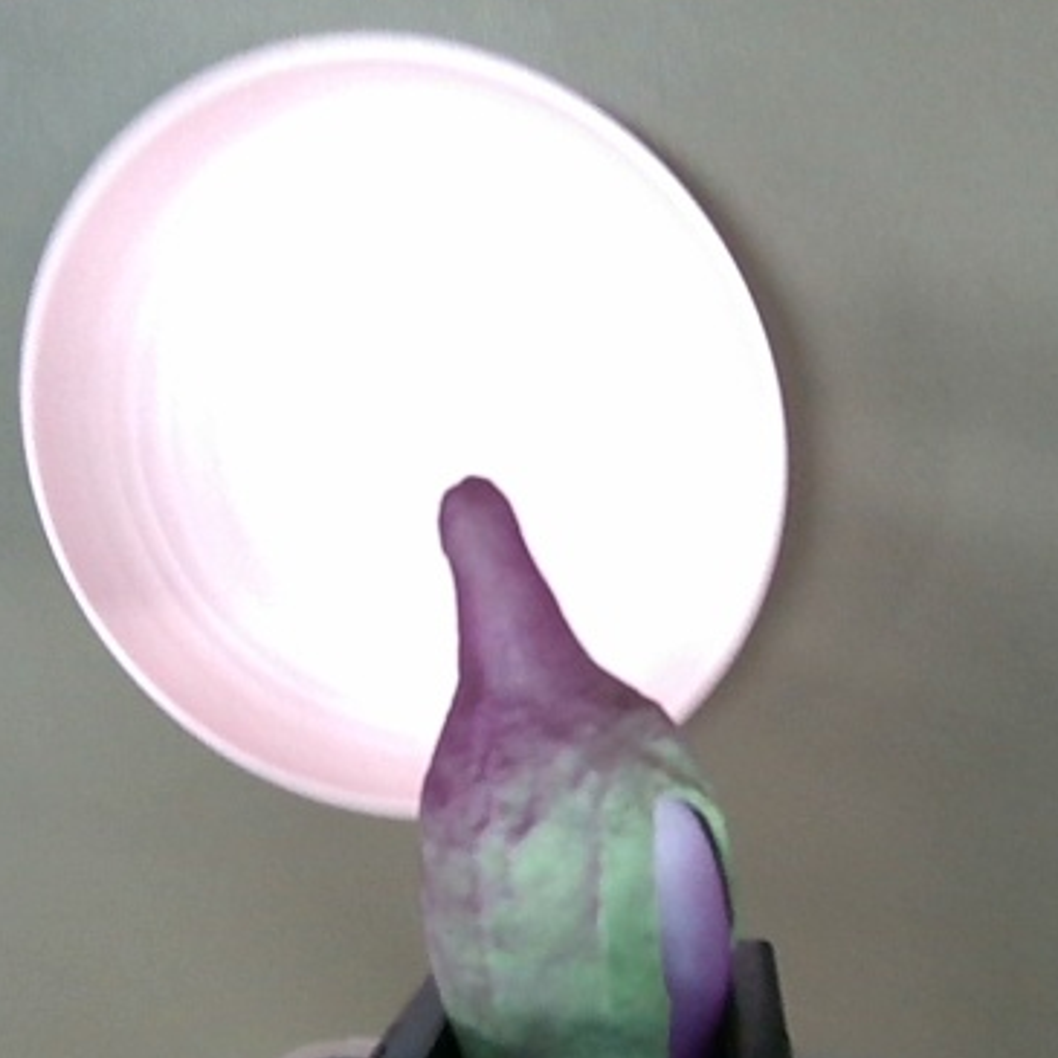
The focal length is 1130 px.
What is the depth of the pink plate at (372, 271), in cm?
30.2
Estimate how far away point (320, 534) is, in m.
0.316
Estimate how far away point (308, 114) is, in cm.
27.7
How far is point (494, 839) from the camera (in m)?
0.113
